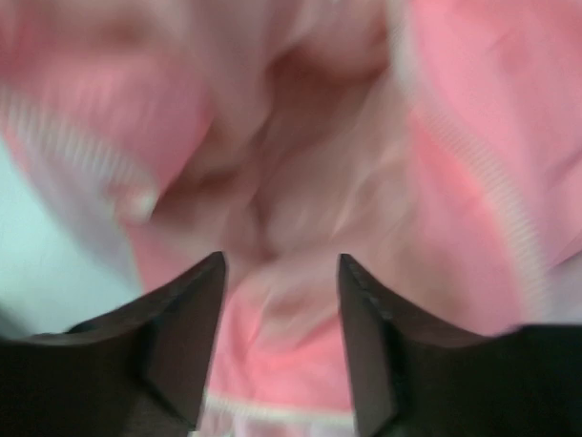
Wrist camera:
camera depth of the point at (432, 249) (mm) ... 252
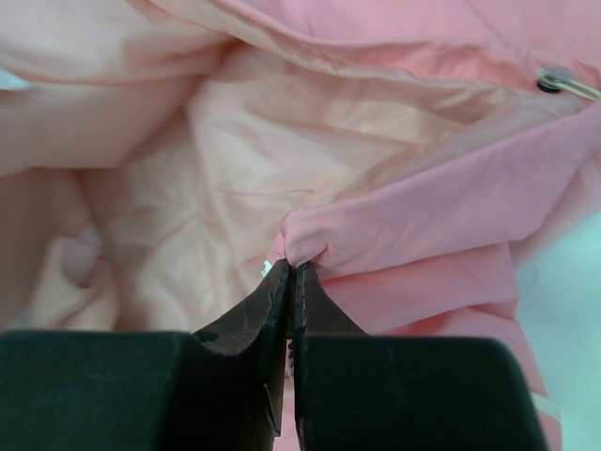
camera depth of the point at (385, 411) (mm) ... 30
